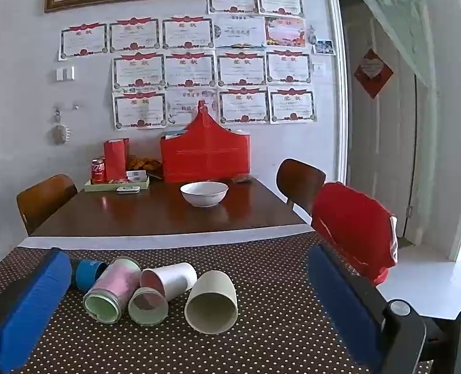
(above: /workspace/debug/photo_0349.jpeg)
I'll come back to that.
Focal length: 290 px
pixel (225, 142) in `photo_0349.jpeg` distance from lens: 54.6 inches
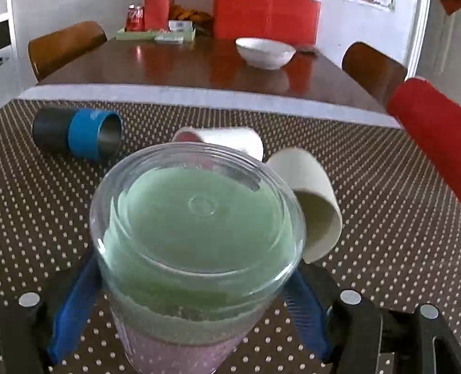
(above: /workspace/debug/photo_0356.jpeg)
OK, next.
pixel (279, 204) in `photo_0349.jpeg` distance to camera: 41.7 inches
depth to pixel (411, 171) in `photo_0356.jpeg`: 16.7 inches
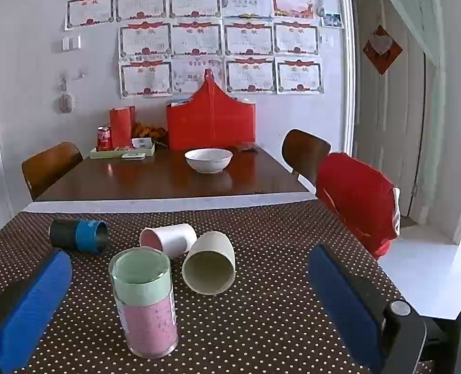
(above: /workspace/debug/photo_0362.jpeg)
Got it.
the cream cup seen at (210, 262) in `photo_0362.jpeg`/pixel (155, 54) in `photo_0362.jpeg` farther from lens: pixel (155, 54) in `photo_0362.jpeg`
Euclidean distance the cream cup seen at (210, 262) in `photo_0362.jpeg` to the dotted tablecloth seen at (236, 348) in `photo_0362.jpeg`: 6.7 inches
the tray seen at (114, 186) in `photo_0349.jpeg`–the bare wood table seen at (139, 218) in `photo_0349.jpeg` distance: 15.6 inches
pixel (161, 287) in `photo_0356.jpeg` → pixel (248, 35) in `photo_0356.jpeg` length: 45.5 inches
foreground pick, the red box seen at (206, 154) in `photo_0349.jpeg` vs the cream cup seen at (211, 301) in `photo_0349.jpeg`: the cream cup
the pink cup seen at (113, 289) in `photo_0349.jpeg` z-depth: 17.5 inches
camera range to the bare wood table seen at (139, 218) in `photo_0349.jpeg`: 37.3 inches
